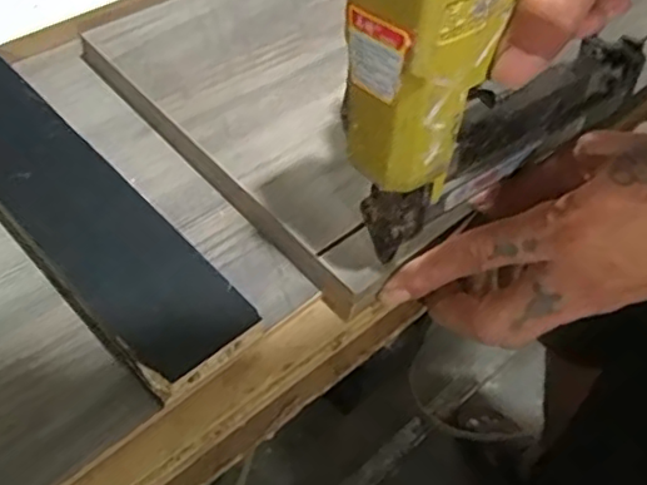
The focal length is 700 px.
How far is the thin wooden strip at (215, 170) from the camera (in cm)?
36.7
